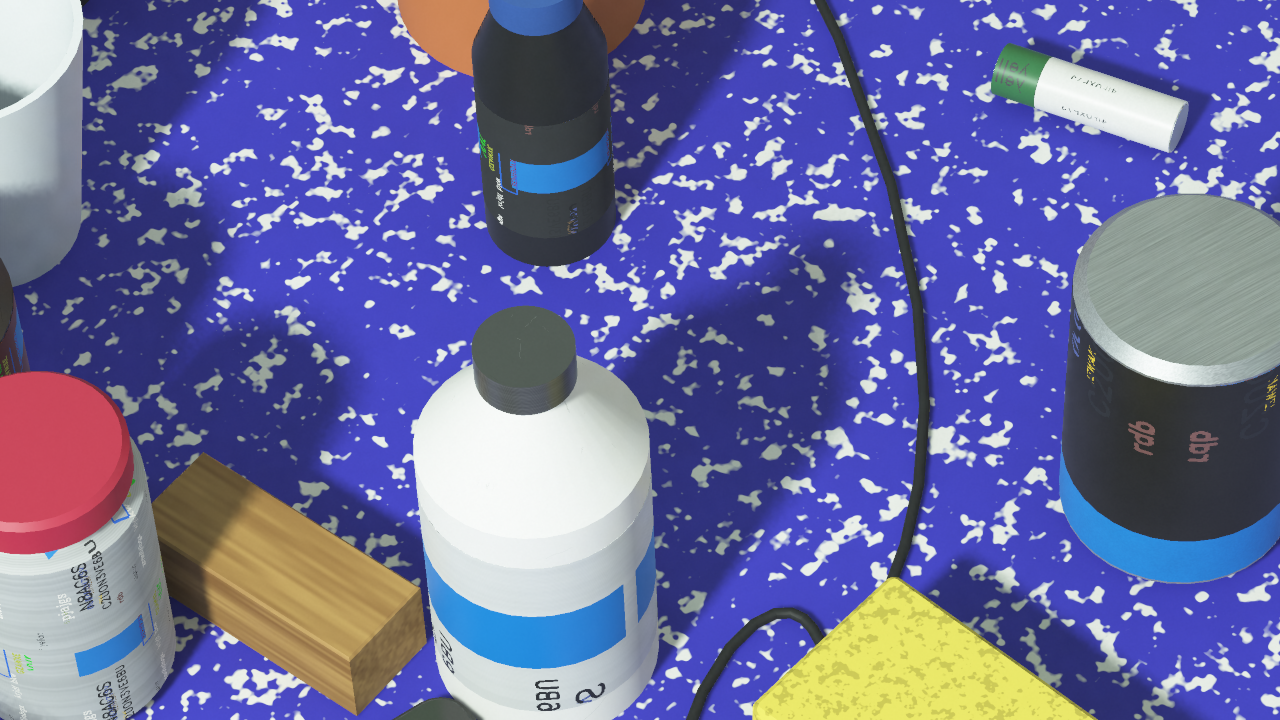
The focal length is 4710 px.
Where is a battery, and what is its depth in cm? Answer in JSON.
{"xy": [1089, 97], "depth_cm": 158.1}
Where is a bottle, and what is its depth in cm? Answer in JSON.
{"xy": [538, 527], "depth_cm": 136.6}
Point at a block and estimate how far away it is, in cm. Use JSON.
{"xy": [286, 584], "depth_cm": 144.9}
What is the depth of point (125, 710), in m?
1.448
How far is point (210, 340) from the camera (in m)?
1.549
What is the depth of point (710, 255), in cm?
156.5
